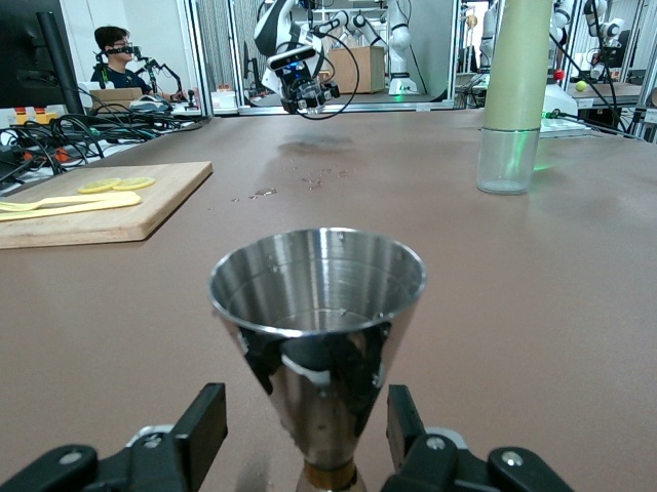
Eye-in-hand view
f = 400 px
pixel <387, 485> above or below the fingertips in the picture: below
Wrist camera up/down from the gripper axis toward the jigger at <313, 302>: up
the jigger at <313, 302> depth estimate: 11 cm
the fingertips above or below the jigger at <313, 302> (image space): below
